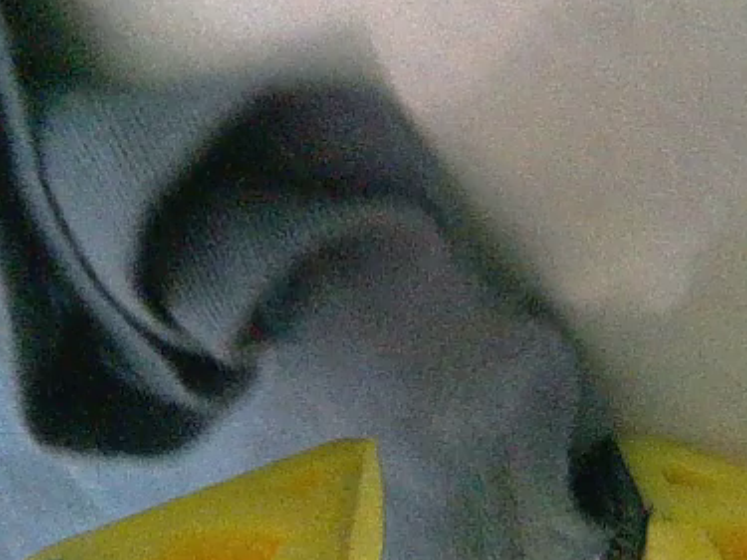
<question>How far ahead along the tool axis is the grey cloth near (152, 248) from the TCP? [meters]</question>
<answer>The grey cloth near (152, 248): 0.007 meters.</answer>
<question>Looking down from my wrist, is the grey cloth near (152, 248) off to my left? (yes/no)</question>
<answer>yes</answer>
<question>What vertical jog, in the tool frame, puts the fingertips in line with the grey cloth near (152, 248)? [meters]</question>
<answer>Move the gripper 0.027 meters up.</answer>
